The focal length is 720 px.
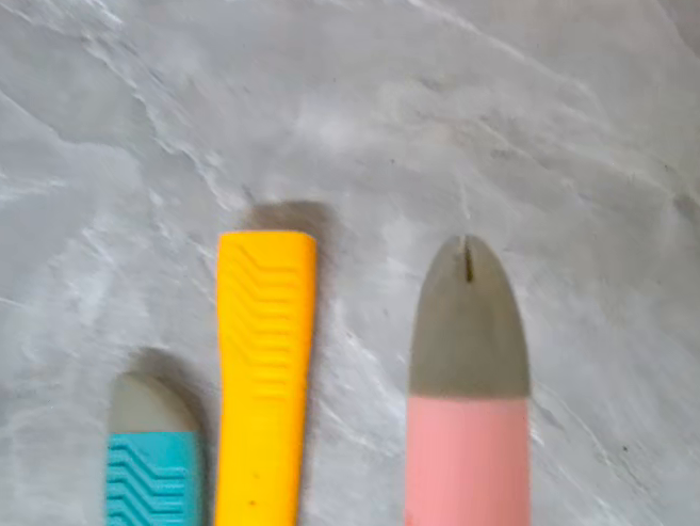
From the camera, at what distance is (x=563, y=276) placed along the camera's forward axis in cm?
23.4

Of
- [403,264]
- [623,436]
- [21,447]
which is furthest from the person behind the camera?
[21,447]

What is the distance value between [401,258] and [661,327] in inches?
3.52

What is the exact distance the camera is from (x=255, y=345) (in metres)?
0.24

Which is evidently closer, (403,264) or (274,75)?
(403,264)

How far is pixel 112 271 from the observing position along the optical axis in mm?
283

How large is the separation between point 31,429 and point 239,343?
0.300ft

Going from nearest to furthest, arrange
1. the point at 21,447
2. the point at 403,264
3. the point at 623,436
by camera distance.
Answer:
the point at 623,436 → the point at 403,264 → the point at 21,447

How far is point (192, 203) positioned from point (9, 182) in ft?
0.27

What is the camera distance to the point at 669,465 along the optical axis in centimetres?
21.0

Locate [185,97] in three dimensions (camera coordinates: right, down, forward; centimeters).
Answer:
(-6.3, -6.1, 29.5)

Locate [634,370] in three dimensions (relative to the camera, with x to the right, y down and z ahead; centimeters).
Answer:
(9.1, 3.2, 22.0)

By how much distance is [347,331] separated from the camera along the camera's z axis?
250 mm

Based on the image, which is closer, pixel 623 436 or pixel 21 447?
pixel 623 436

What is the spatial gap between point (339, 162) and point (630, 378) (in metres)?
0.12

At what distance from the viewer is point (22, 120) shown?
314 mm

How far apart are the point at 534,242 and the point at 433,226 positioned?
0.117 feet

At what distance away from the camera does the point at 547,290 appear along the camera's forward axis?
235 mm

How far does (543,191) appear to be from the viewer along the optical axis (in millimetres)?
244

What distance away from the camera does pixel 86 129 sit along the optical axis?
304 mm

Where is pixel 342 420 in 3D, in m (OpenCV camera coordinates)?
(-0.001, 0.050, 0.242)

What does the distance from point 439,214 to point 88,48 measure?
167 millimetres
